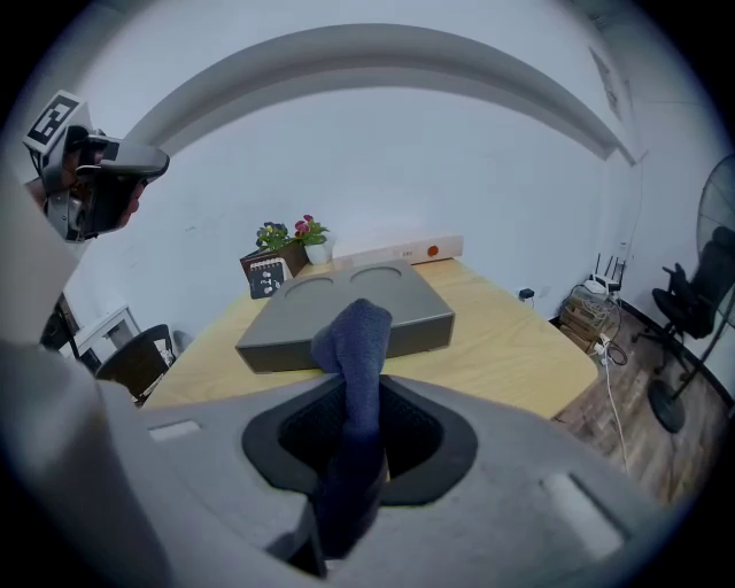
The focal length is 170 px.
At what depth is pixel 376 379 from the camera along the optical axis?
0.310 feet

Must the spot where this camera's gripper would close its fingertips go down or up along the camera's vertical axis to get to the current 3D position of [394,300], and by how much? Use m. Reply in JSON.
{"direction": "up", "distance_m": 0.042}

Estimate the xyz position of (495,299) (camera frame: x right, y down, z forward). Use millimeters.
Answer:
(214, 14, 242)

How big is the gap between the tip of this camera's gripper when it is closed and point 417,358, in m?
0.10

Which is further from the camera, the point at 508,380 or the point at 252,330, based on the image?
the point at 252,330

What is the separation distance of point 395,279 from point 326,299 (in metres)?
0.10

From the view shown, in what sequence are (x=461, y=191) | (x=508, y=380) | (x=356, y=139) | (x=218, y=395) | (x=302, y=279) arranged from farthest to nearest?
1. (x=461, y=191)
2. (x=356, y=139)
3. (x=302, y=279)
4. (x=218, y=395)
5. (x=508, y=380)

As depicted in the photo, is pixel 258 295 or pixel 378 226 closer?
pixel 258 295

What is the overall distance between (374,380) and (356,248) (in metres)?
0.34

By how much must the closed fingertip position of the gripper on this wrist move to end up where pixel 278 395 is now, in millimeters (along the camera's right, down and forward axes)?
(-32, -4, -38)

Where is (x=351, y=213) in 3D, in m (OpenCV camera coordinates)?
(-0.041, -0.268, 0.567)

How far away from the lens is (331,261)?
1.827 ft

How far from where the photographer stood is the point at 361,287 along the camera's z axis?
244mm

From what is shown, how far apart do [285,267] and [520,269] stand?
3.473 feet

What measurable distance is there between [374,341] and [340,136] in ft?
2.11

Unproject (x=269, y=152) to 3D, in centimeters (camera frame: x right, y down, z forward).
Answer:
(-31.9, -46.8, 44.9)

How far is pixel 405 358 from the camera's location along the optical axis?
0.18m

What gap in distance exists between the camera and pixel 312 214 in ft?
1.83

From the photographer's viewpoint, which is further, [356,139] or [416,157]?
[416,157]

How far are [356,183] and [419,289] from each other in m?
0.48

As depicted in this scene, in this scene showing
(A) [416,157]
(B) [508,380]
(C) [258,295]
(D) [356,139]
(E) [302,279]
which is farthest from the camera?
(A) [416,157]

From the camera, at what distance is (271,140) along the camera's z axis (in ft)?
1.42

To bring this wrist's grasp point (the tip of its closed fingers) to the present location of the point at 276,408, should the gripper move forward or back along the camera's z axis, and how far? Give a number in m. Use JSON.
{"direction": "back", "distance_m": 0.048}

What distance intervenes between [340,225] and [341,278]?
36.7 centimetres

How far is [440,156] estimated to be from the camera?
1.623ft

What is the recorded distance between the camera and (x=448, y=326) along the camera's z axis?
0.17 meters

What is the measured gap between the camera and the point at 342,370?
9.9 centimetres
